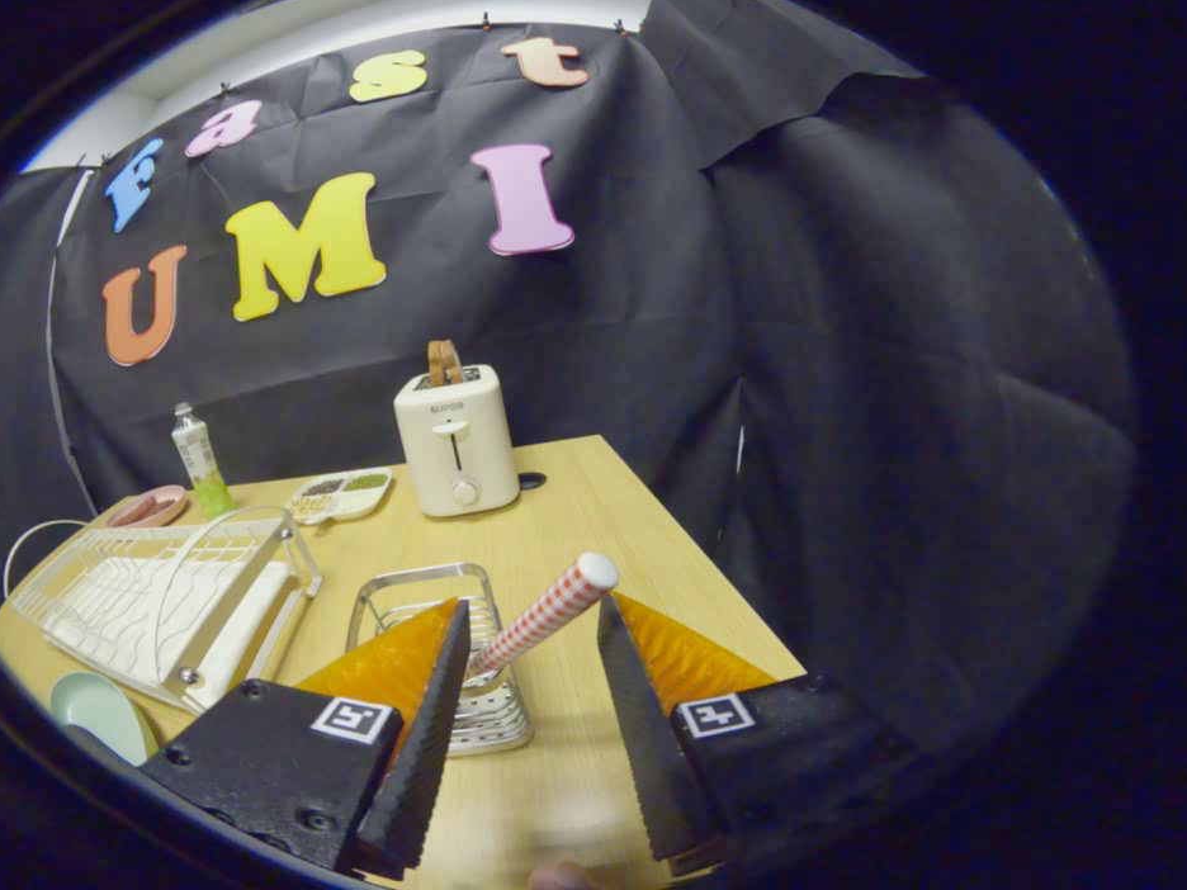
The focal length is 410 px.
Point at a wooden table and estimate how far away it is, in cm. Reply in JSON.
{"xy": [600, 522], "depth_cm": 39.5}
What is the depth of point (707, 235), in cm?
64.5
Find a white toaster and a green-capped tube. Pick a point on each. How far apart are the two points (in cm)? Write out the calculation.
White toaster: pixel (457, 444), depth ≈ 42.5 cm
Green-capped tube: pixel (198, 459), depth ≈ 45.2 cm
Difference across the image ≈ 42.1 cm
Depth difference = 45.2 - 42.5 = 2.7 cm
Distance = sqrt(difference across the image^2 + depth difference^2) = sqrt(42.1^2 + 2.7^2) = 42.2 cm
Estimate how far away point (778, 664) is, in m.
0.18
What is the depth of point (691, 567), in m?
0.30
